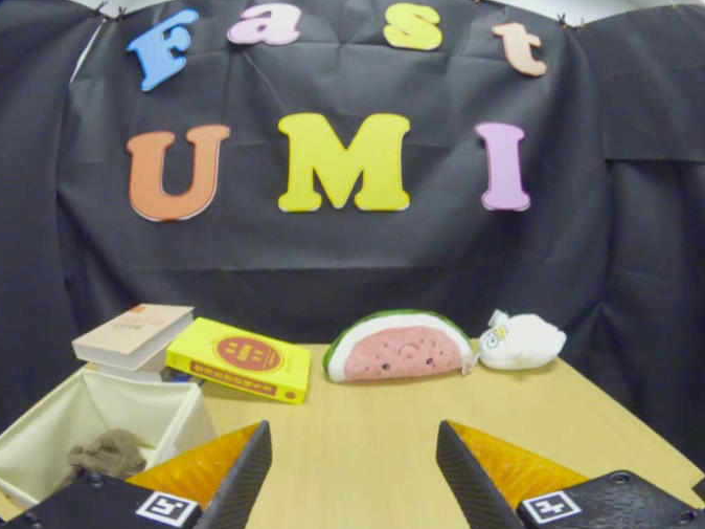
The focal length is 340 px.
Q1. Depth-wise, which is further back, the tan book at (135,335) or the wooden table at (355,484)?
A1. The tan book.

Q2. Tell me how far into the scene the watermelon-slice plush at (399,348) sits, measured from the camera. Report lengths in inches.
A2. Around 24.7 inches.

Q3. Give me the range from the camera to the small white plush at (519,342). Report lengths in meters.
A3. Around 0.641 meters.

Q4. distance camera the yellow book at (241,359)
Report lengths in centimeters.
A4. Around 57.7 centimeters.

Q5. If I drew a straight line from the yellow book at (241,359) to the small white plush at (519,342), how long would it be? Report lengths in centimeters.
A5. Around 55.4 centimeters.

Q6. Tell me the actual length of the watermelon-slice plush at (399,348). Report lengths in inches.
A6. Around 10.7 inches.

